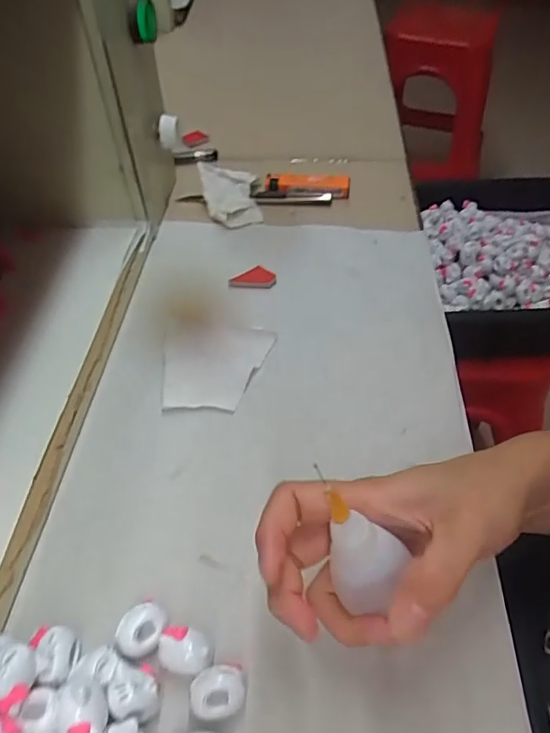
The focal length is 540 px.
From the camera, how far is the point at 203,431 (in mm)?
343

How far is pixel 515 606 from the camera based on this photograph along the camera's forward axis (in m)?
0.257

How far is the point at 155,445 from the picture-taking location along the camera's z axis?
33.6 centimetres

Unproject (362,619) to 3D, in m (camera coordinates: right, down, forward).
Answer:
(0.037, 0.106, 0.217)

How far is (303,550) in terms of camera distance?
230 mm

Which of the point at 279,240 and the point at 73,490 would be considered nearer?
the point at 73,490

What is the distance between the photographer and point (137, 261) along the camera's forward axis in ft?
1.441

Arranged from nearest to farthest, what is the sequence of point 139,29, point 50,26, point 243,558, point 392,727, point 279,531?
point 279,531
point 392,727
point 243,558
point 50,26
point 139,29

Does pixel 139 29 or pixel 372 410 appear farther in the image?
pixel 139 29

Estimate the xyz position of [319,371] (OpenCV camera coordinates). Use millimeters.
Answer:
(31, 4, 372)

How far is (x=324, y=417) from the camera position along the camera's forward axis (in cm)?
34.7

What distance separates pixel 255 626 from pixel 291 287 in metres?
0.257

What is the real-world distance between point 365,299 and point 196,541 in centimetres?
22.5

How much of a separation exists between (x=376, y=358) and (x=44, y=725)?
0.281 metres

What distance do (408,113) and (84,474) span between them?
1.603 metres

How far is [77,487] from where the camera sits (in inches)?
12.37

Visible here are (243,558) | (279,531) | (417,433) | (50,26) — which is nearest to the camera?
(279,531)

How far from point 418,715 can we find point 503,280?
0.583 m

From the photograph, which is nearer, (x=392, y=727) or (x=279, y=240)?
(x=392, y=727)

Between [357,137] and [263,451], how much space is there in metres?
1.124

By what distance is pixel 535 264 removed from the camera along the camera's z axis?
0.742 m

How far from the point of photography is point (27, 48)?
0.409 m

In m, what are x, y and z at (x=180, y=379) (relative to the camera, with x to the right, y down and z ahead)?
(-0.065, 0.009, 0.370)
